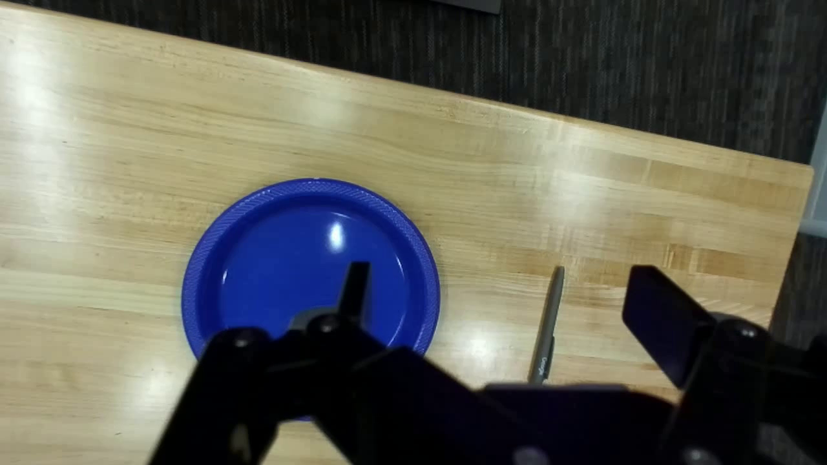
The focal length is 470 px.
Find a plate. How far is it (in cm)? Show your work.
Pixel: (278, 259)
Opposite edges: (185, 270), (435, 265)
Apparent size = √((435 - 185)² + (270 - 265)²) = 250 px
Actual size ≈ 21.2 cm
Depth = focal length · actual size / apparent size = 470 · 21.2 / 250 = 39.9 cm
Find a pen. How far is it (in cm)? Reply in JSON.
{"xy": [548, 327], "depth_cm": 47.6}
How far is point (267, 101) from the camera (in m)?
0.405
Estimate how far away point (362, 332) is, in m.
0.114
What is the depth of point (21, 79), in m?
0.374
